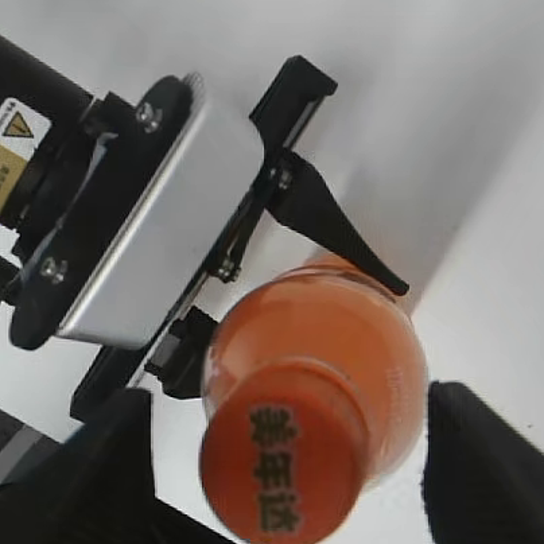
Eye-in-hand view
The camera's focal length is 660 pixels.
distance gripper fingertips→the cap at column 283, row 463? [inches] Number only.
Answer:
0.4
